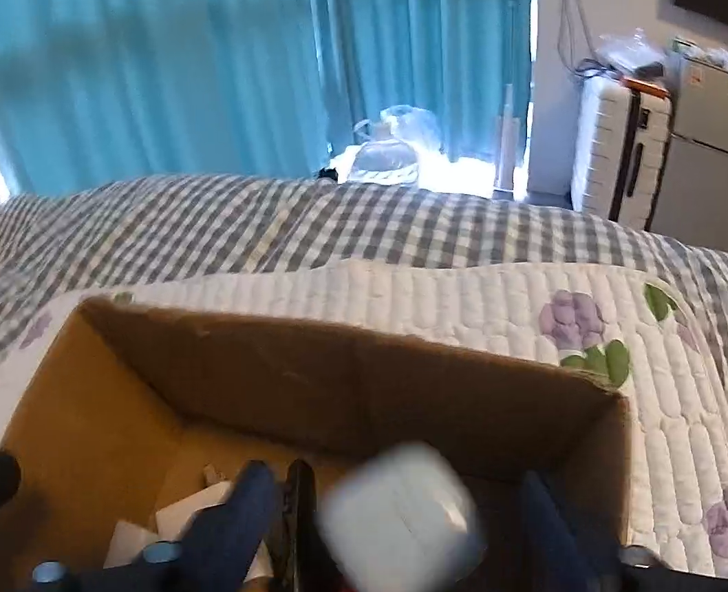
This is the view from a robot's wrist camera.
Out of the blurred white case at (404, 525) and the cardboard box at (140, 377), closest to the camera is the blurred white case.
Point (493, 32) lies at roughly 156.7 cm from the camera.
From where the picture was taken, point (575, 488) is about 12.1 cm away.
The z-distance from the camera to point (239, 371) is 16.3 cm.
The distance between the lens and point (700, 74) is 93.0 cm.
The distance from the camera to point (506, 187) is 192.2 cm.
